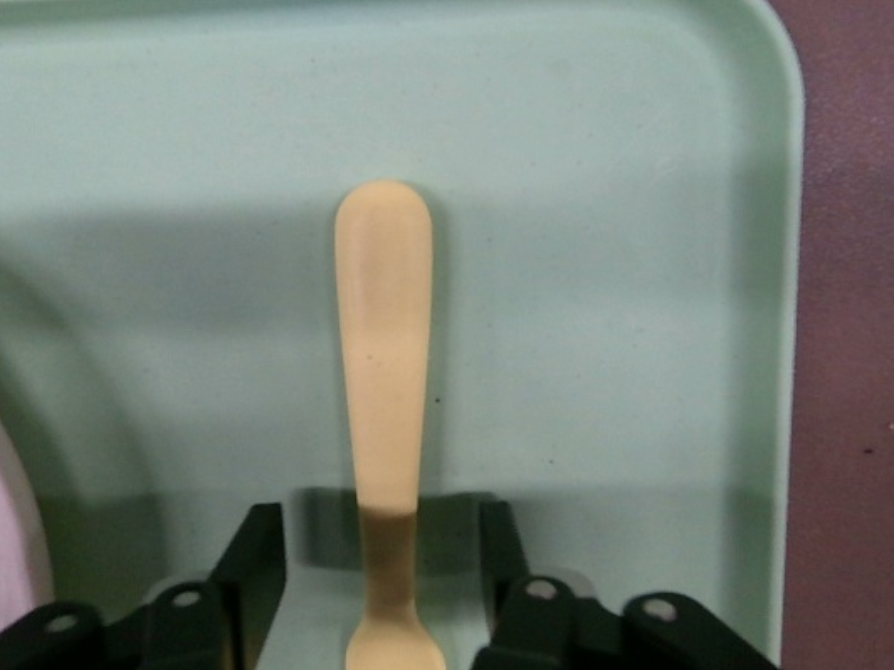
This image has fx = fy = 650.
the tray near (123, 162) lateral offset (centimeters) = 6.1 to the left
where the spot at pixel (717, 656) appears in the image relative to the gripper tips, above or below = below
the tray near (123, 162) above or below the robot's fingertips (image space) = above
